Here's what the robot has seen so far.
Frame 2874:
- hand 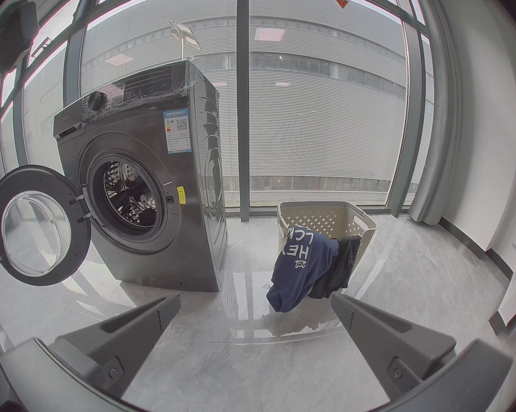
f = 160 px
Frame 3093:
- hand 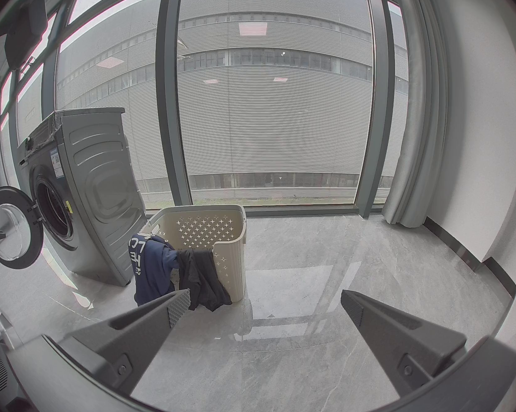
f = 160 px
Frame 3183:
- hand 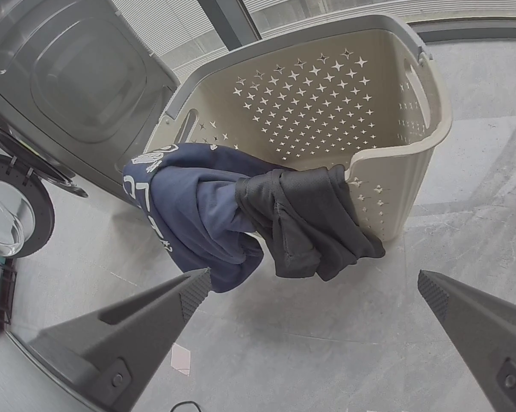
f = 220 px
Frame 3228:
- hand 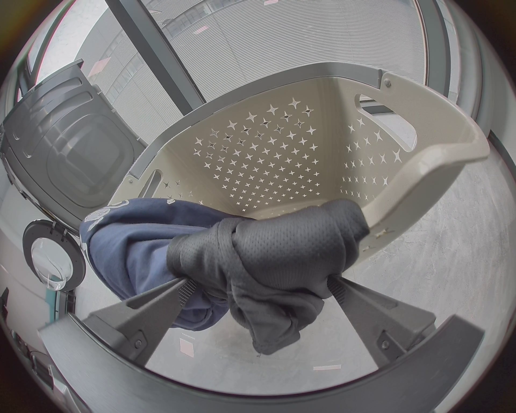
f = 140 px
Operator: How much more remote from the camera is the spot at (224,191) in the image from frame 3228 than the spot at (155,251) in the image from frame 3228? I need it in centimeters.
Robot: 29.9 centimetres
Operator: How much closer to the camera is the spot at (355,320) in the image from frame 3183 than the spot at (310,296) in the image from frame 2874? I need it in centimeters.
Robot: 16.8 centimetres
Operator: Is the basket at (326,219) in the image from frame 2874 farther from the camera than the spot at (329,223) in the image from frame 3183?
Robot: yes
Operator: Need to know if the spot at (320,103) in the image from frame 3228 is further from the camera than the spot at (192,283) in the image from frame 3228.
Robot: yes
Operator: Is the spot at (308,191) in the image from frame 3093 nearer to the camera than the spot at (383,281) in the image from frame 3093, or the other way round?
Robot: the spot at (383,281) in the image from frame 3093
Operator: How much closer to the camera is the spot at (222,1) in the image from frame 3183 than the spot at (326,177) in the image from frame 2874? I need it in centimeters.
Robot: 73.7 centimetres
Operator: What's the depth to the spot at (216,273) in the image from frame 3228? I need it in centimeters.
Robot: 6.8 centimetres
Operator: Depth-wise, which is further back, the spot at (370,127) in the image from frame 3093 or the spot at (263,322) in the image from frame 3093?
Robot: the spot at (370,127) in the image from frame 3093
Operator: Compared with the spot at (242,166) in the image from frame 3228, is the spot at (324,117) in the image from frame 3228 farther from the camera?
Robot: no
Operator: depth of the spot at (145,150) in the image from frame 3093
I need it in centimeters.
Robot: 107.5 centimetres
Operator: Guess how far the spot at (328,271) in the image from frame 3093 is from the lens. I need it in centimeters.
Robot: 76.8 centimetres
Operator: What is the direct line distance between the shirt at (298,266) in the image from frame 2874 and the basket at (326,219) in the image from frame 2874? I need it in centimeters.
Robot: 38.7 centimetres
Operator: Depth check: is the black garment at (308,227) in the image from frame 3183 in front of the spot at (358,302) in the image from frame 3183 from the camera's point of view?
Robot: yes
